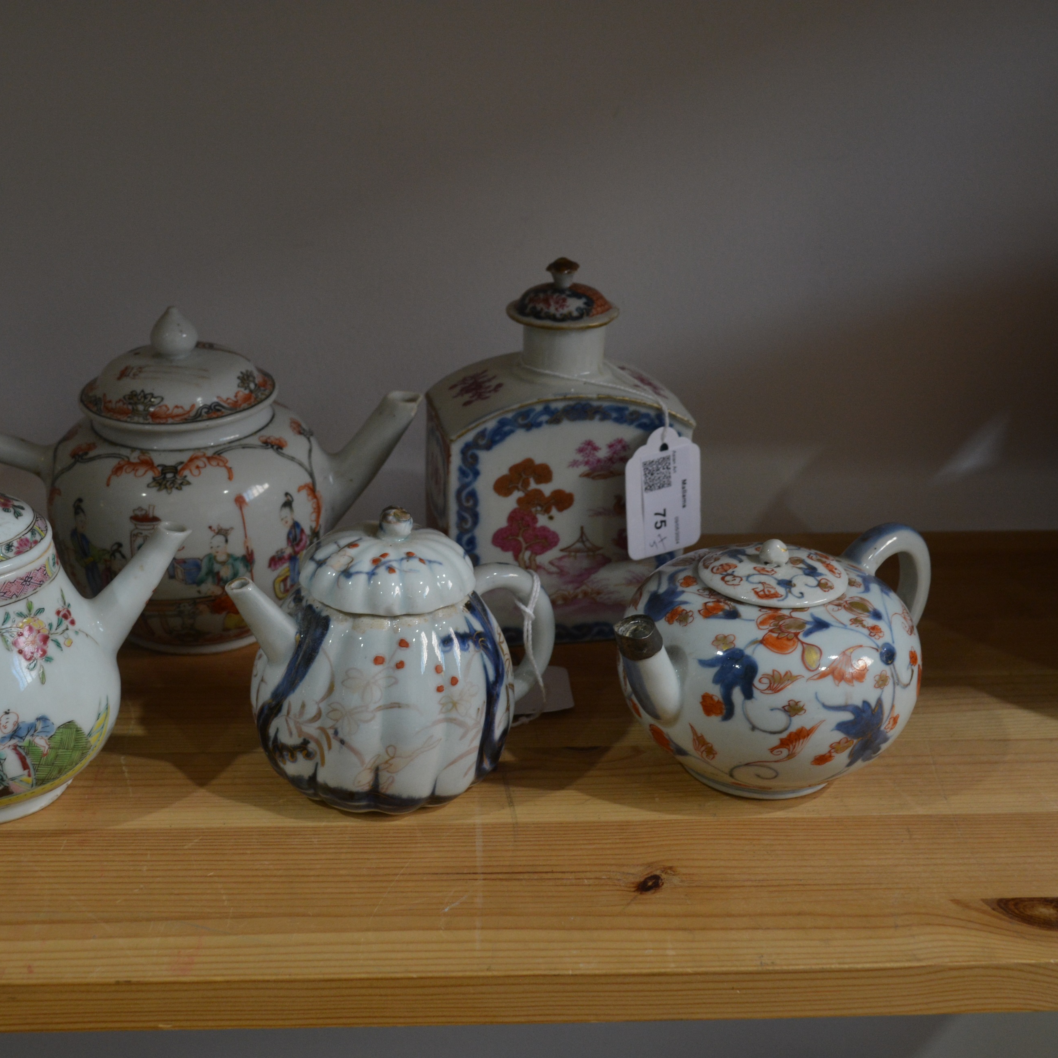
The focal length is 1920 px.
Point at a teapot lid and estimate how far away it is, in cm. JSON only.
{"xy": [176, 381], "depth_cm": 82.2}
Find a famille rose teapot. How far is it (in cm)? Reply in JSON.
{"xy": [194, 478], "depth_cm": 82.1}
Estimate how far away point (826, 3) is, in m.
0.883
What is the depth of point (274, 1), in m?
0.875
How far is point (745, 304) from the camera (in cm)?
95.0
